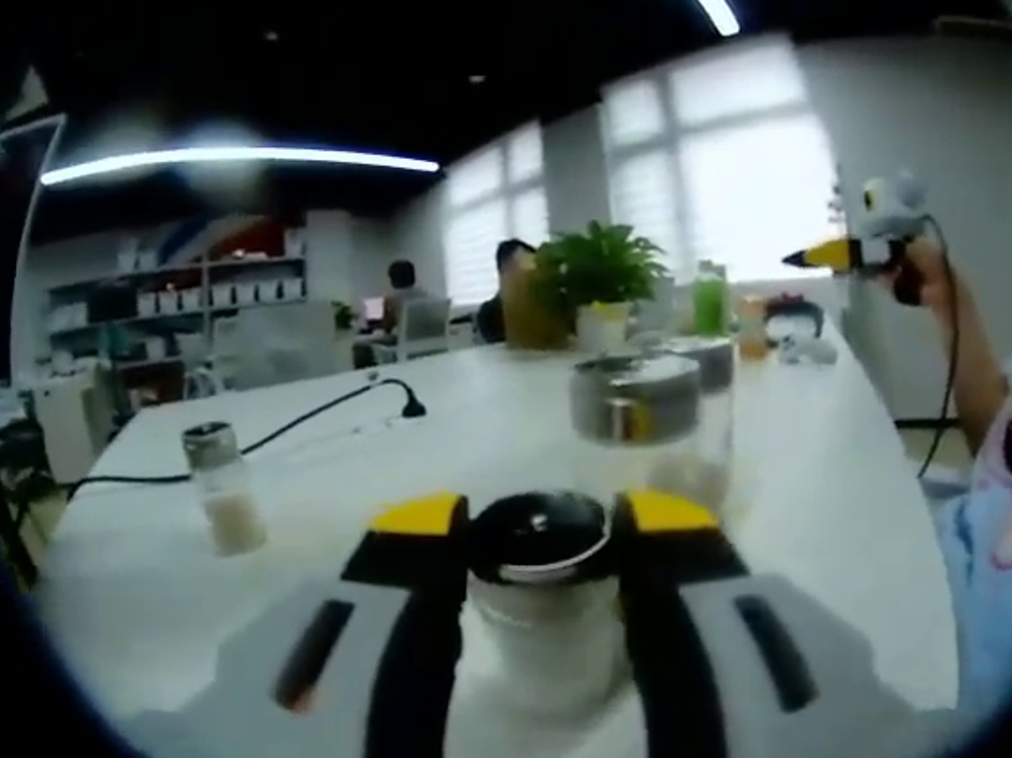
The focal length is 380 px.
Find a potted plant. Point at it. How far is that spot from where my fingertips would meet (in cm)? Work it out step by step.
Where the fingertips would meet: pixel (537, 475), depth ≈ 12.4 cm
Potted plant: pixel (596, 270), depth ≈ 98.0 cm
Forward = object depth - fingertip depth = 98.0 - 12.4 = 85.6 cm
Right of the fingertips ≈ 13.9 cm
Down from the fingertips ≈ -20.7 cm
Distance = sqrt(forward^2 + right^2 + down^2) = sqrt(85.6^2 + 13.9^2 + (-20.7)^2) = 89.2 cm
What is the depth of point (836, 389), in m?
0.407
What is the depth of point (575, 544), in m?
0.086
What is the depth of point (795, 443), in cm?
28.8
